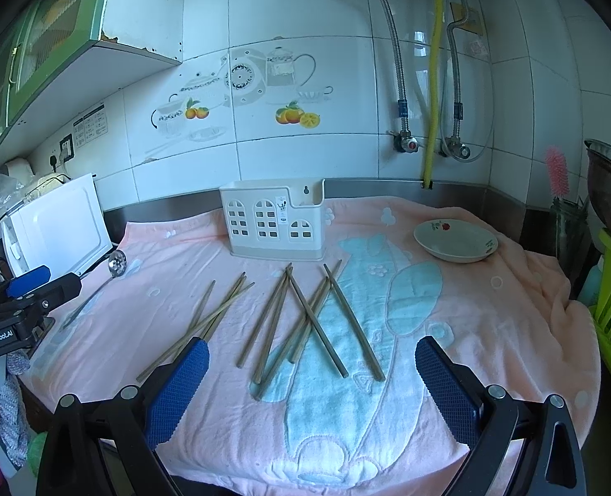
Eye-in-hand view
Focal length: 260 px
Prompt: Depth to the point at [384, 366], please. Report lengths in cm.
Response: 25.3 cm

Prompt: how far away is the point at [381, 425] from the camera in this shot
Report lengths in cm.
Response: 18.8 cm

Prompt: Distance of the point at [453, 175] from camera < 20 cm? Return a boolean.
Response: false

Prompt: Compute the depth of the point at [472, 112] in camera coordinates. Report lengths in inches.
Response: 18.6 in

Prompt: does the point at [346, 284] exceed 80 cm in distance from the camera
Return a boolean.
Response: false

